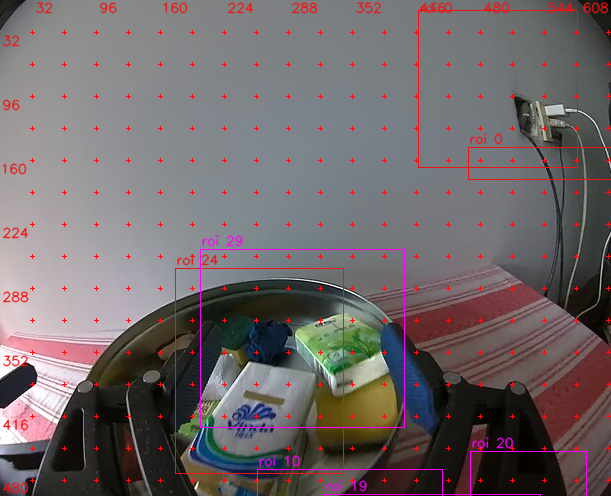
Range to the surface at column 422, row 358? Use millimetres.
81
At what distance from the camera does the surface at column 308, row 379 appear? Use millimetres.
157
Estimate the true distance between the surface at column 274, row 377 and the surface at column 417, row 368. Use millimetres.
112
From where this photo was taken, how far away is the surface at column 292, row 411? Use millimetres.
130
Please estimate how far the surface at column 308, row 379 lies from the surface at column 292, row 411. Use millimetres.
30
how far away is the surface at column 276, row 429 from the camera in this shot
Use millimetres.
117
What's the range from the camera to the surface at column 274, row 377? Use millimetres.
158
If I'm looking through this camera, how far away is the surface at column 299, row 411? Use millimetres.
131
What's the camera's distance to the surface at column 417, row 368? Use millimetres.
76
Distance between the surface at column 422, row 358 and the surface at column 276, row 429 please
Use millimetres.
93
